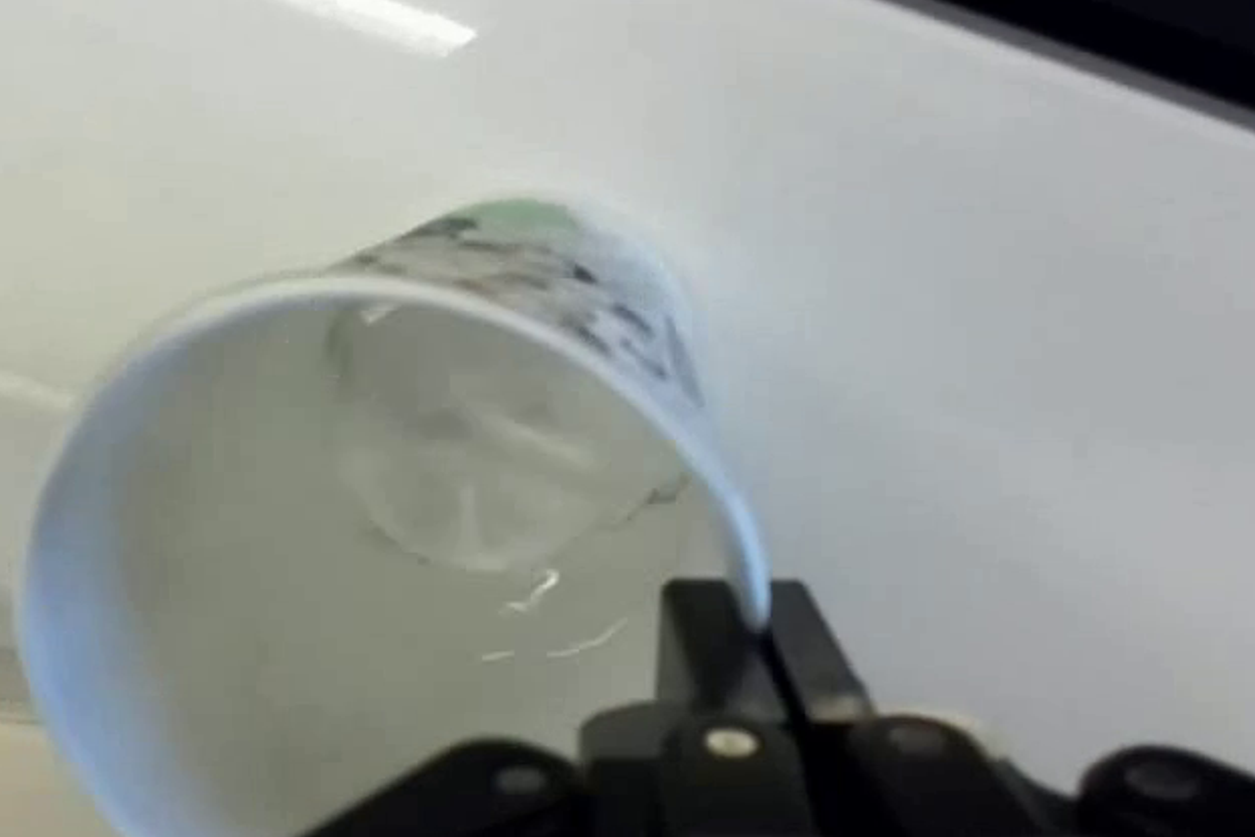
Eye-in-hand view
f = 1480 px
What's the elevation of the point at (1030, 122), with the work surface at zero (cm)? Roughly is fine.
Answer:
It's 0 cm up.
